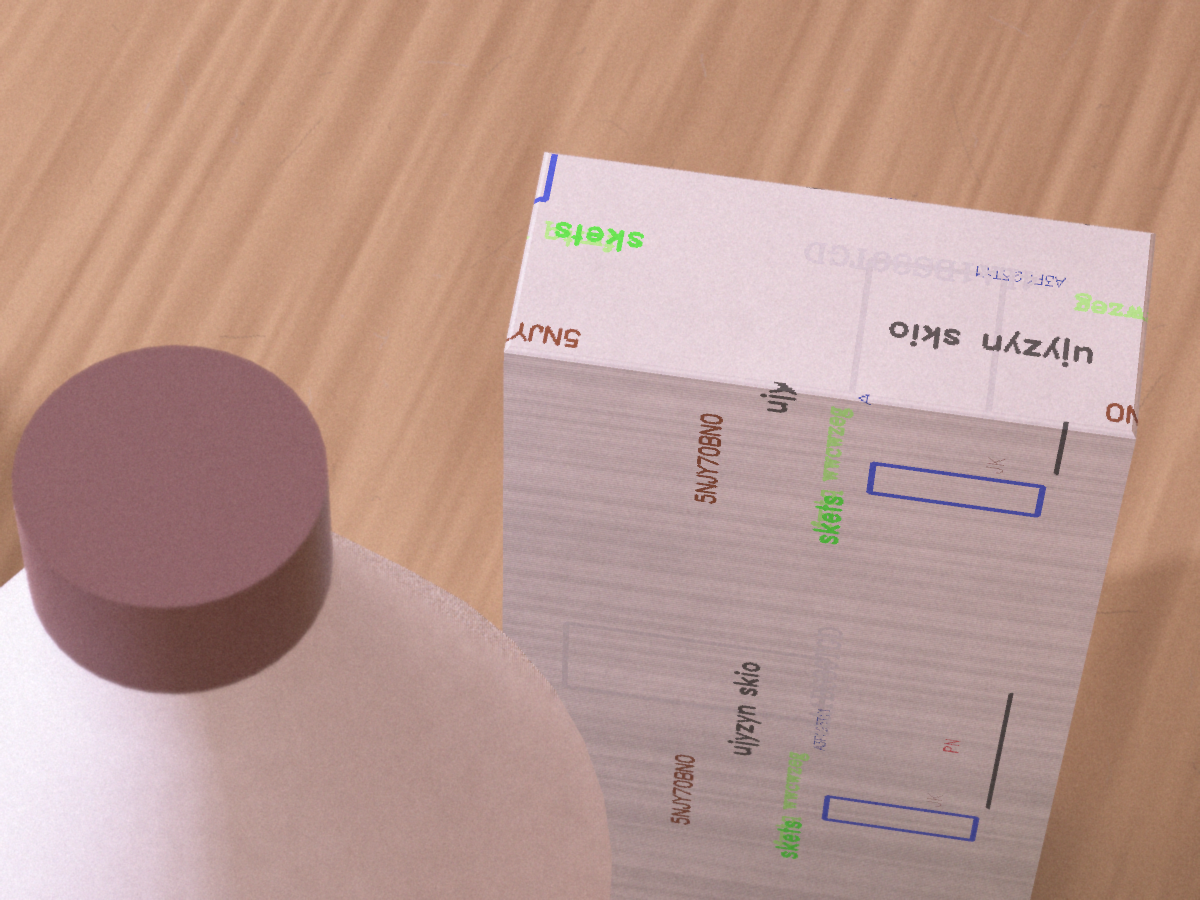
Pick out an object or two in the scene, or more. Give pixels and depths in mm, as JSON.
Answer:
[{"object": "box", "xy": [814, 520], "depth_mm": 607}]

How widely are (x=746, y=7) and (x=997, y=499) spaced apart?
257 millimetres

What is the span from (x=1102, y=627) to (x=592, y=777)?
11.88 inches

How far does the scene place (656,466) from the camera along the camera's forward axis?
0.602m

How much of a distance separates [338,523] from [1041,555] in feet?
0.630

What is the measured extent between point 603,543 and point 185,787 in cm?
21.7

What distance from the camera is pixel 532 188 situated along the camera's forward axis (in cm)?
80.6

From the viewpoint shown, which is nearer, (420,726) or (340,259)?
(420,726)

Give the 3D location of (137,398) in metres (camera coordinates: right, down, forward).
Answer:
(-0.045, -0.005, 0.399)

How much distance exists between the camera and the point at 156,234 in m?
0.797

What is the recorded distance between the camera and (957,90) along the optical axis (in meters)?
0.821

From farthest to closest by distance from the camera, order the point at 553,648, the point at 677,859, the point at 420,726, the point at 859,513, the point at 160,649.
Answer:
the point at 677,859
the point at 553,648
the point at 859,513
the point at 420,726
the point at 160,649

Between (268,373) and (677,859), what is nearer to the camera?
(268,373)

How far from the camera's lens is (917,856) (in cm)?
68.6

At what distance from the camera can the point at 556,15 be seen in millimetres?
830

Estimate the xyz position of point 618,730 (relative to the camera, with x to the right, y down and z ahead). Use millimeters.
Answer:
(3, 45, 666)

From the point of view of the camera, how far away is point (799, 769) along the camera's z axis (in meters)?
0.668

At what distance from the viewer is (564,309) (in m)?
0.587
